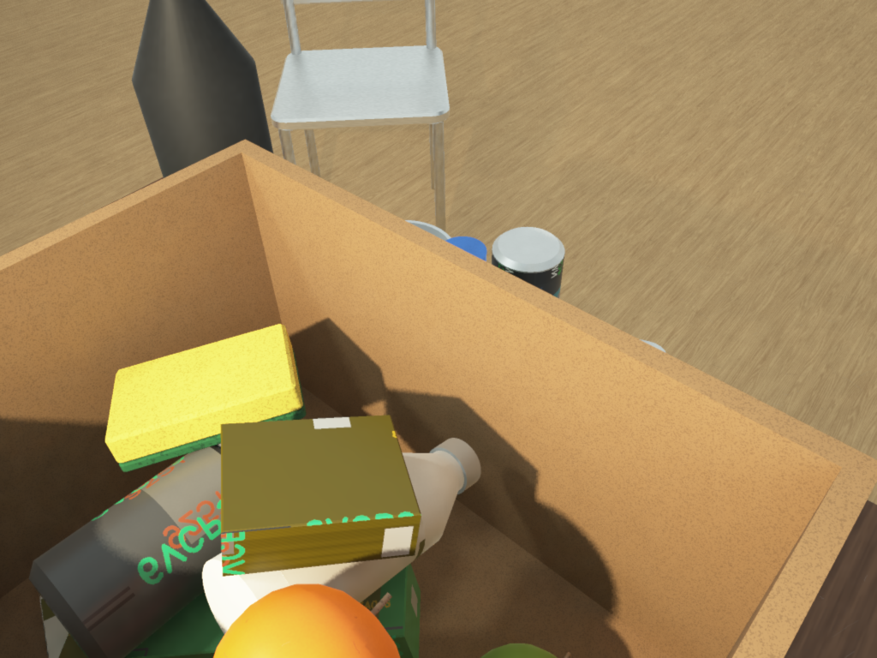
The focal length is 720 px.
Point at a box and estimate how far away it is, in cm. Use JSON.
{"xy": [314, 494], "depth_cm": 31.3}
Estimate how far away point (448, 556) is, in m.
0.490
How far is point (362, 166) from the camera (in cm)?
245.6
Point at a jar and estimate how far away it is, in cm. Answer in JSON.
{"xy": [136, 559], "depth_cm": 35.3}
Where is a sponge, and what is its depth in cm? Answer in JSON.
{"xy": [202, 396], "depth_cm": 39.9}
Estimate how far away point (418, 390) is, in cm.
47.3
